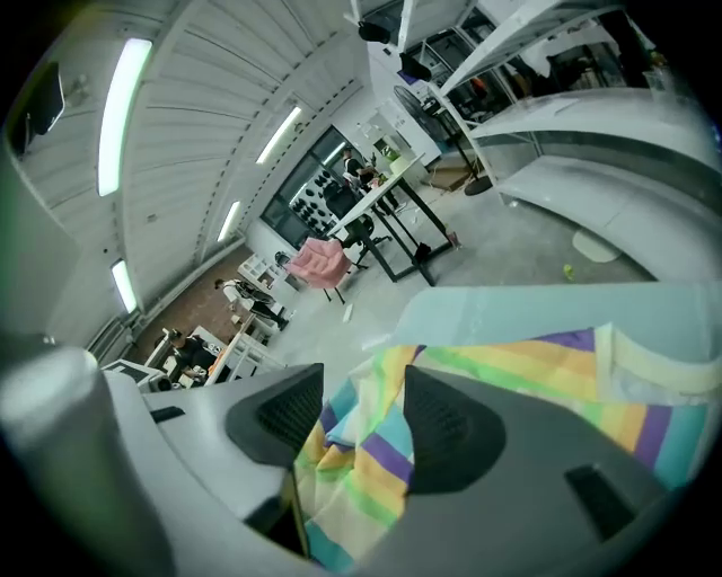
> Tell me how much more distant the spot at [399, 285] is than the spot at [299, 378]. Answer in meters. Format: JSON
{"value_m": 1.45}
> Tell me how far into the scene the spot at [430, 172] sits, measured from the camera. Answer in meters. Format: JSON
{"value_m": 3.20}
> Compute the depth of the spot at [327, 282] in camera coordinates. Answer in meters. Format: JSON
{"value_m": 2.13}
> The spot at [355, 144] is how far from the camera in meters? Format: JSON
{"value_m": 3.38}
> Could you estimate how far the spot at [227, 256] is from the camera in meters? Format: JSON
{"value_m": 4.49}
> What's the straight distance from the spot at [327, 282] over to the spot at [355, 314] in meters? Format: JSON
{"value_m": 0.63}
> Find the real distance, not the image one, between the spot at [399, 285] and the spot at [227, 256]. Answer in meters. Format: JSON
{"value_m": 5.49}
